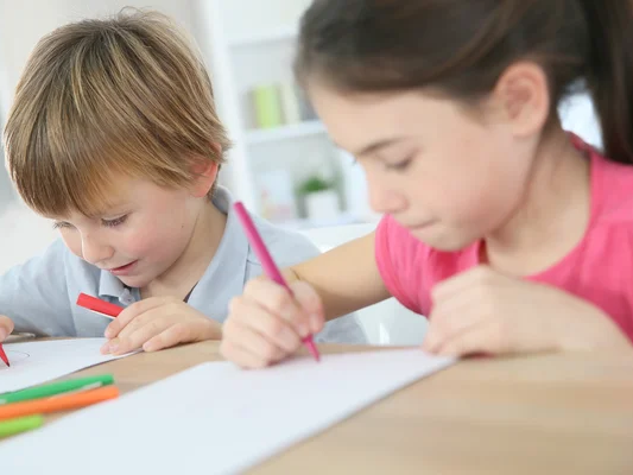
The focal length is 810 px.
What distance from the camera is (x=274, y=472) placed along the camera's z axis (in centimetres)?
44

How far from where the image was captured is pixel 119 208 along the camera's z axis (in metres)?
1.07

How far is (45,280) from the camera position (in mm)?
1320

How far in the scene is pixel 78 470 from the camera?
49cm

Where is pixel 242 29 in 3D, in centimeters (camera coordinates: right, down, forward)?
(-33, -92, 357)

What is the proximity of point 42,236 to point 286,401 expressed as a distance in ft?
8.66

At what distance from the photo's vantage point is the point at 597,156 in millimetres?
776

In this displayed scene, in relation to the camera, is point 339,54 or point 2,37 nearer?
point 339,54

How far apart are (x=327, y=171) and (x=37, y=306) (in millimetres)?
2437

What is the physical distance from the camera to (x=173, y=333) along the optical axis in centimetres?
86

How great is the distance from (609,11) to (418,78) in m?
0.21

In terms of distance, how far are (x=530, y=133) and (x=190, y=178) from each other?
1.98 ft

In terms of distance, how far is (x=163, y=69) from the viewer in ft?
3.85

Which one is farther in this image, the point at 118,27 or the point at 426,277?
the point at 118,27

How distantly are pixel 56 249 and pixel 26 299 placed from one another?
0.11 metres

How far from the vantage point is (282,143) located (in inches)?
144

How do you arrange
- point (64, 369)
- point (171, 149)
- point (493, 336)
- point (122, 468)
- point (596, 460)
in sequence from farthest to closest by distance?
point (171, 149) > point (64, 369) > point (493, 336) > point (122, 468) > point (596, 460)

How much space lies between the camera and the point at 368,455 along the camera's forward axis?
0.44m

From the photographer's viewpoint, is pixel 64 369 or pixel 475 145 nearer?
pixel 475 145

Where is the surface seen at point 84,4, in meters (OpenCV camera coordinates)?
(-0.87, -0.87, 3.01)

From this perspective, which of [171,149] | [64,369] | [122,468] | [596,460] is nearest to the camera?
[596,460]

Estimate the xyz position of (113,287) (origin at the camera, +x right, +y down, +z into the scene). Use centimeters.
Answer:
(-31, 8, 125)

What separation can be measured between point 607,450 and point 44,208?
2.87 feet
